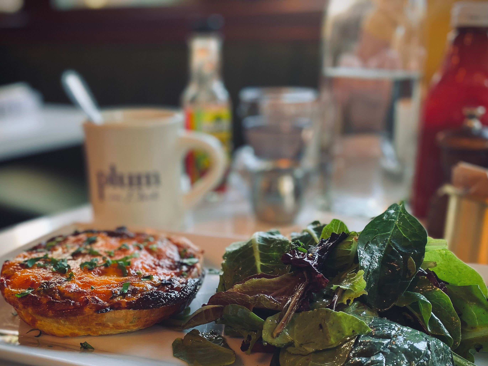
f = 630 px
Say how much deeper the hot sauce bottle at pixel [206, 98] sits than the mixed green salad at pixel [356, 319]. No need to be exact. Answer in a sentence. The gap is 0.31 m.
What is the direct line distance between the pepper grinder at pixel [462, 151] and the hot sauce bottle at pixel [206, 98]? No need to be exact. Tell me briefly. About 0.26 m, straight-line.
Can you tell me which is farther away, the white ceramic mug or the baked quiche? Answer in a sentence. The white ceramic mug sits farther back.
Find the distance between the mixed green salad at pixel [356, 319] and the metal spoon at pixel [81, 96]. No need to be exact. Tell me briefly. Somewhere around 0.33 m.
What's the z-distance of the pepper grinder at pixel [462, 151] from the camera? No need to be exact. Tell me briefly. 0.45 m or so.
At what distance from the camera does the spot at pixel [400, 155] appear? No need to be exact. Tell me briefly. Estimated at 0.59 m.
